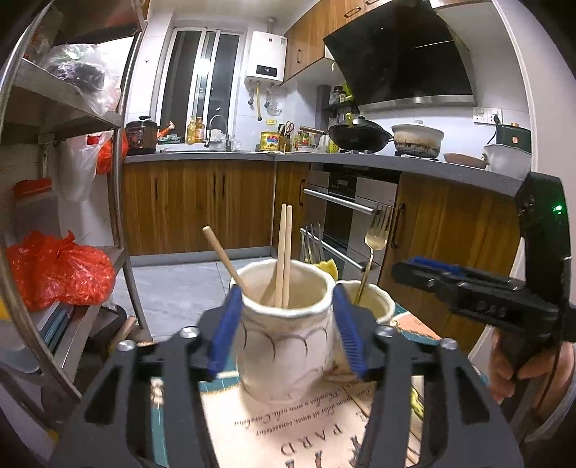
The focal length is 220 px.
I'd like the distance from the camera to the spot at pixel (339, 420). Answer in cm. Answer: Somewhere near 15.8 cm.
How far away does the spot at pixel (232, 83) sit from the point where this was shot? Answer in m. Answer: 1.779 m or so.
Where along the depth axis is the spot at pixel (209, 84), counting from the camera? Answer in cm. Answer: About 169.3 cm.
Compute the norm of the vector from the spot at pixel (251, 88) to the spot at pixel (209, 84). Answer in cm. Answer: Around 42.6 cm.
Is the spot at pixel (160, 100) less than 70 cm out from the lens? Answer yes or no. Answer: No
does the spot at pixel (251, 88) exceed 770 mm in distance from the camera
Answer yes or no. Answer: Yes
